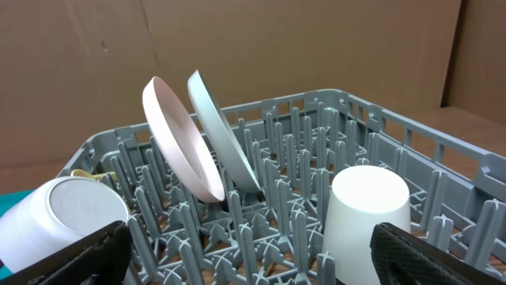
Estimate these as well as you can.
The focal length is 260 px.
Question: Please check if the fingers are aligned to the white cup seen at (369, 193) within 40 mm.
Answer: no

Question: Distance-wise, which is closer to the fingertips: the white plate seen at (213, 121) or the grey rack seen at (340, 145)?
Answer: the white plate

Question: Distance the end effector must still advance to draw even with the white cup seen at (369, 193)? Roughly is fine.
Answer: about 92 mm

